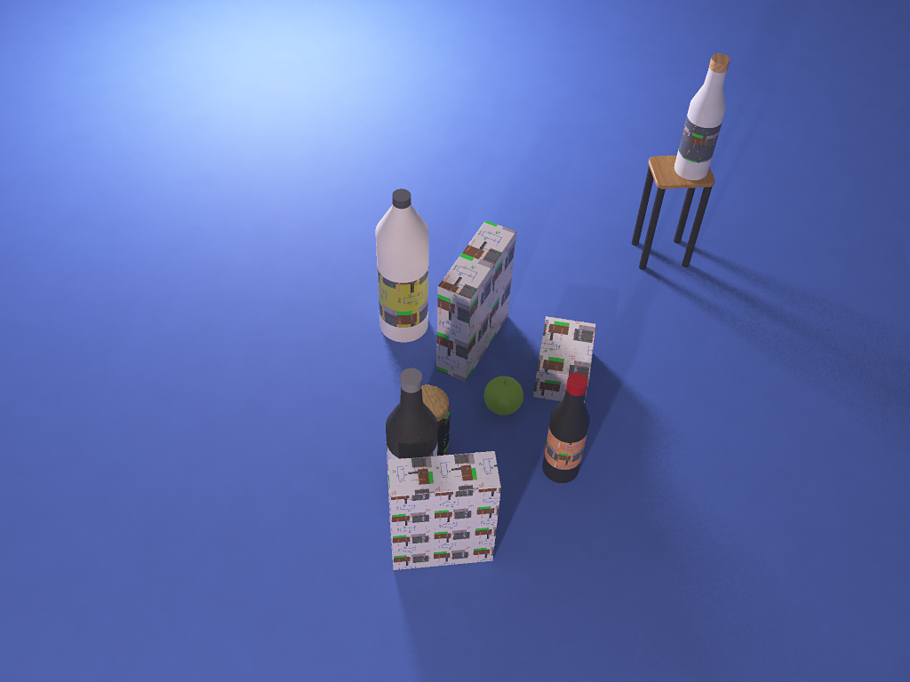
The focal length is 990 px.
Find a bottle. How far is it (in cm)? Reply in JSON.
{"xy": [567, 432], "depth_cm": 149.7}
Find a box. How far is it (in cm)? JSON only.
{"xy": [562, 356], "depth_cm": 167.8}
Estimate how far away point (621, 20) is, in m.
2.48
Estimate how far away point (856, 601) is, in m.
1.48
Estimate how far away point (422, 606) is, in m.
1.46
